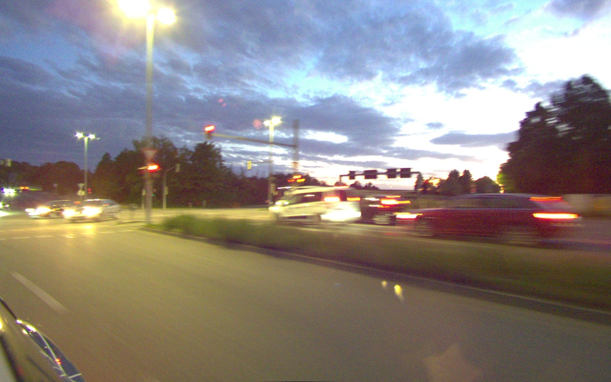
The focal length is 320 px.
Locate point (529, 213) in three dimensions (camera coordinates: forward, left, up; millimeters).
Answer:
(8514, -6120, -616)

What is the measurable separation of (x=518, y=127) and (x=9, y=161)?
214ft

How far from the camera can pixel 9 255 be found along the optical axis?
8.15 metres

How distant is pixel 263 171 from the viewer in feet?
247

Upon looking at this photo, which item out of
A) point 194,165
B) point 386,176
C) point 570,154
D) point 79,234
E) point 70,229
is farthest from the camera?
point 386,176

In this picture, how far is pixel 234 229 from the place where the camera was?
911 cm

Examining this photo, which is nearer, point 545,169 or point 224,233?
point 224,233

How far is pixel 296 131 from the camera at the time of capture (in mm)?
27538

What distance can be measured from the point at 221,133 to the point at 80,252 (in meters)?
15.1

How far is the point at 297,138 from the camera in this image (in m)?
27.6

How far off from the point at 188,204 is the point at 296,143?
1652 inches

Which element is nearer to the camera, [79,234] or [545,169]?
[79,234]

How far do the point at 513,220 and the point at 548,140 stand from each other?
27.9m

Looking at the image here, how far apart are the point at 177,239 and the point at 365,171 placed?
70.4 meters

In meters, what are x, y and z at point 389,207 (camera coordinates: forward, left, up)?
(15.20, -4.26, -0.80)

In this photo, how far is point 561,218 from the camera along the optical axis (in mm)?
8109

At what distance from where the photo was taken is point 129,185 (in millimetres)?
64104

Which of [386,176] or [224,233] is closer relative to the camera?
[224,233]

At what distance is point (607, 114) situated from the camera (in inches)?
1061

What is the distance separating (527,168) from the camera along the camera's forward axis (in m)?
30.7

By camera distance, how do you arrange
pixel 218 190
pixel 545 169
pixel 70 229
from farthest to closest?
pixel 218 190
pixel 545 169
pixel 70 229

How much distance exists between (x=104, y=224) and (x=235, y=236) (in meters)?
15.1

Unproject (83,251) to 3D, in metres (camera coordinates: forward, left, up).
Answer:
(8.71, 5.95, -1.65)
